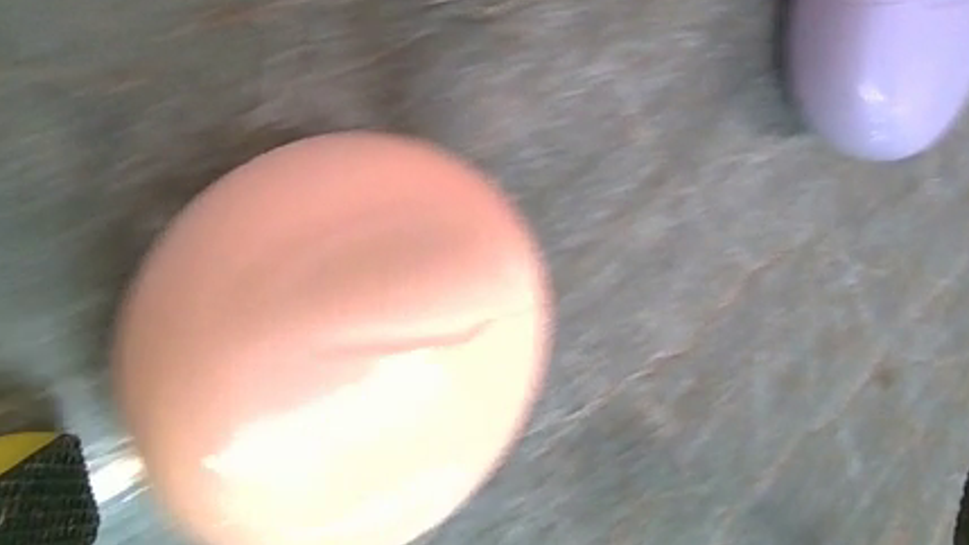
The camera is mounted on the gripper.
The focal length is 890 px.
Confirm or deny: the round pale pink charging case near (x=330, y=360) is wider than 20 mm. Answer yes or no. Yes
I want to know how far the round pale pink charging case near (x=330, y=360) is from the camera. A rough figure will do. It's about 87 mm away.
